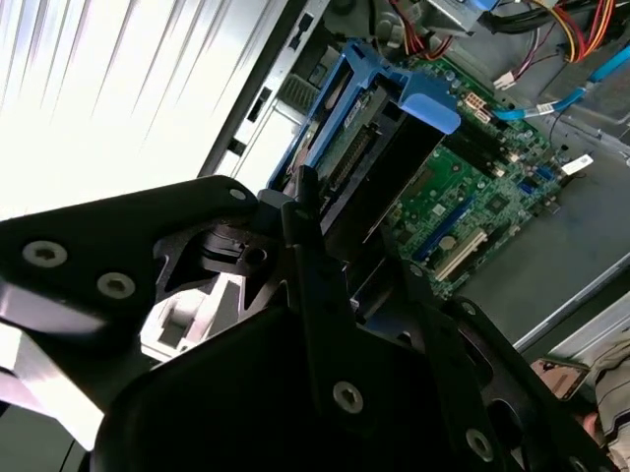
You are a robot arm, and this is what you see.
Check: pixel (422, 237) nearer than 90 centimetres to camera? Yes.
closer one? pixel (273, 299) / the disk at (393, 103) Pixel (273, 299).
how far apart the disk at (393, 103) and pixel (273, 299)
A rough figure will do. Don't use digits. Seven centimetres.
